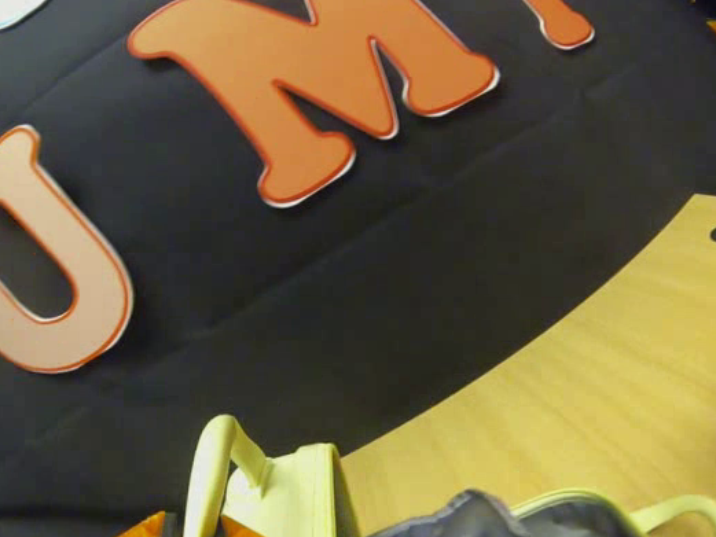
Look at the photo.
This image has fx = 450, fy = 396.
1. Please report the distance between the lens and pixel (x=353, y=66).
48.3 centimeters
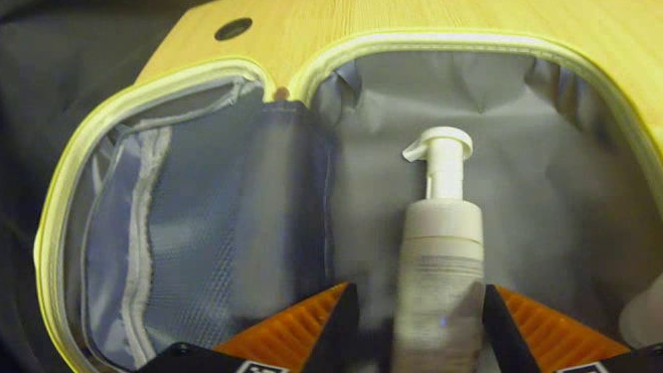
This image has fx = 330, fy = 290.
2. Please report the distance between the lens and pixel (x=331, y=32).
34.8 centimeters
